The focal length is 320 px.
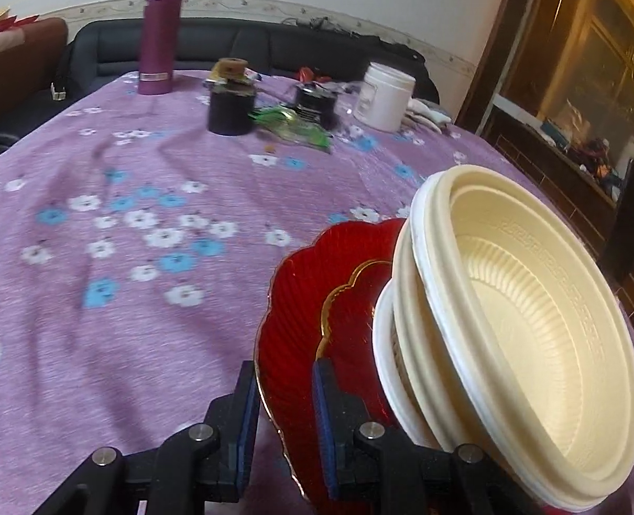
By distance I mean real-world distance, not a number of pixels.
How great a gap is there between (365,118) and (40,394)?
0.559 metres

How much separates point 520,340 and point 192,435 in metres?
0.174

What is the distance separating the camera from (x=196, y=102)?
43.3 cm

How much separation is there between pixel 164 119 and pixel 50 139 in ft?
0.505

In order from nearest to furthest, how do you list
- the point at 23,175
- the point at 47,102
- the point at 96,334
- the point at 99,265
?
the point at 96,334
the point at 99,265
the point at 23,175
the point at 47,102

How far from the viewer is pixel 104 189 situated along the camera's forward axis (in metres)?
0.231

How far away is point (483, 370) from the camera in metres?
0.070

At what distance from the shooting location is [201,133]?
0.348 m

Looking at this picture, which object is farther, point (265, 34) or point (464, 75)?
point (464, 75)

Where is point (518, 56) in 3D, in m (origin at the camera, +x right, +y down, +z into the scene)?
(0.994, -0.990, 1.102)

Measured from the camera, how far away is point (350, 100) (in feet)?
1.839

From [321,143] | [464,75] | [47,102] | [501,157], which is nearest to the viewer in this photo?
[321,143]

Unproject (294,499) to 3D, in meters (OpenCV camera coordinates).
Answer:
(-0.008, 0.107, 0.113)

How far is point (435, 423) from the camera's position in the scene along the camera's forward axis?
78 mm

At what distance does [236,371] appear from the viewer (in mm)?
154

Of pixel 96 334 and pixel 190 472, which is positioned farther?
pixel 96 334

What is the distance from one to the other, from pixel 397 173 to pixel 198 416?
13.31 inches

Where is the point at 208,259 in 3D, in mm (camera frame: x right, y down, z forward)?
(-73, 0, 209)

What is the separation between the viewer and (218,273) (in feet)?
0.663

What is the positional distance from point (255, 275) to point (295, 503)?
0.465 ft

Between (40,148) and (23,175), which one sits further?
(40,148)

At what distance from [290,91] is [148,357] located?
531 millimetres

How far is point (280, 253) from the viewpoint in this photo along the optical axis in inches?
9.11
